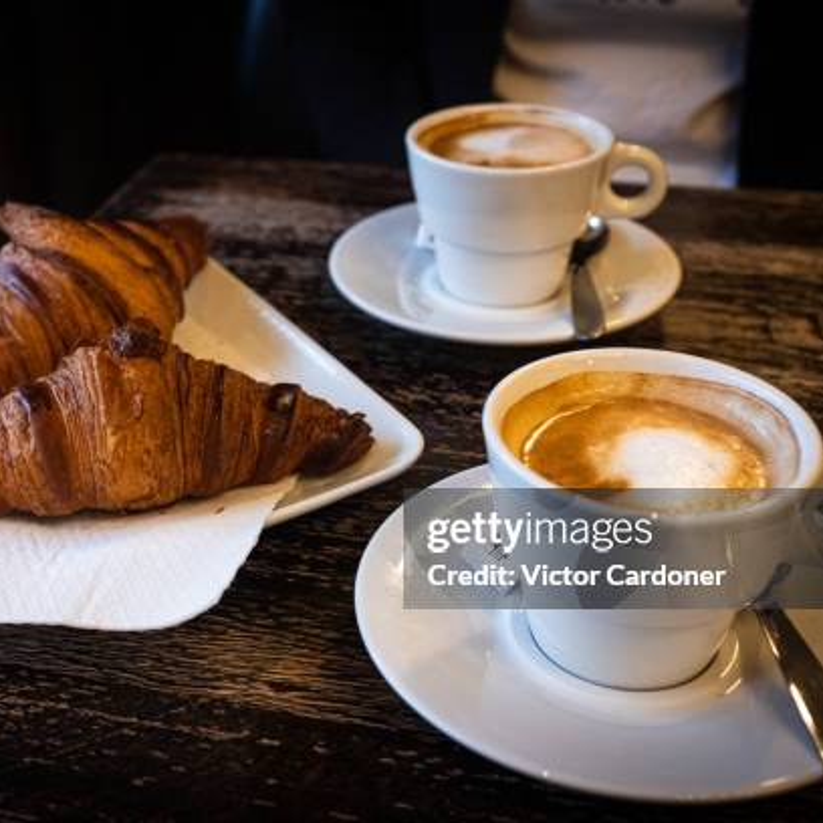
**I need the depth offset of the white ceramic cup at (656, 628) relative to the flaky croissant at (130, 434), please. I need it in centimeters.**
-7.9 cm

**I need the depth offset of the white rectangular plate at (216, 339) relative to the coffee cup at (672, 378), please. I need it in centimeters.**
16.9 cm

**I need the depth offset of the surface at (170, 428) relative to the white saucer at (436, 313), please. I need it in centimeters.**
-13.4 cm

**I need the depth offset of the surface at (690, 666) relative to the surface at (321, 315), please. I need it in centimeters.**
-22.5 cm

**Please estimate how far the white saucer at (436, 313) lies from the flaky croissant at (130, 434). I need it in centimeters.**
18.4 cm

